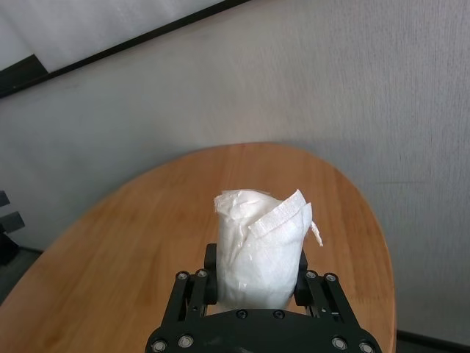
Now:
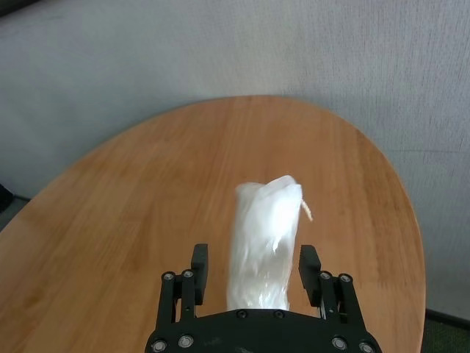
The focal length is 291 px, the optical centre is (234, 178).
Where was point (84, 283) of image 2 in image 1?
[101, 320]
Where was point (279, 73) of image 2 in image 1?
[266, 123]
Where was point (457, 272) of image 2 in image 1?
[455, 296]
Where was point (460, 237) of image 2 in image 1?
[449, 261]
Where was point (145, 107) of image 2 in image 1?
[149, 157]
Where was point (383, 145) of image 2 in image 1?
[364, 180]
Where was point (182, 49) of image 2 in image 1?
[182, 107]
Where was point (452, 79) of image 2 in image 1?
[410, 121]
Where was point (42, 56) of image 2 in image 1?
[58, 118]
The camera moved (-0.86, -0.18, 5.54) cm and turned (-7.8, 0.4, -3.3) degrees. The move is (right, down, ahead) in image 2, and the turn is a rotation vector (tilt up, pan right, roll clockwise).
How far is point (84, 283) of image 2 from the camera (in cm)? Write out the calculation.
Match in image 1: (101, 320)
Lens distortion: small
Corrected for the turn = (101, 320) rotated by (7.8, -0.4, 3.3) degrees = (99, 267)
Shift in y = 267 − 283 = -16 px
Pixels from centre = 267 − 178 = 89 px
Depth = (focal length × move down − pixels from centre × move ahead) ÷ shift = (291 × (-0.18) − 89 × 5.54) ÷ (-16) = (-52.38 − 493.06) ÷ (-16) = -545.44 ÷ (-16) = 34.1 cm
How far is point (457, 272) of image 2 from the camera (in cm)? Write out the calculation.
Match in image 1: (455, 296)
Lens distortion: small
Corrected for the turn = (455, 296) rotated by (7.8, -0.4, 3.3) degrees = (436, 263)
Shift in x = 436 − 457 = -21 px
Pixels from centre = 436 − 234 = 202 px
Depth = (focal length × move right − pixels from centre × move ahead) ÷ shift = (291 × (-0.86) − 202 × 5.54) ÷ (-21) = (-250.26 − 1119.08) ÷ (-21) = -1369.34 ÷ (-21) = 65.2 cm
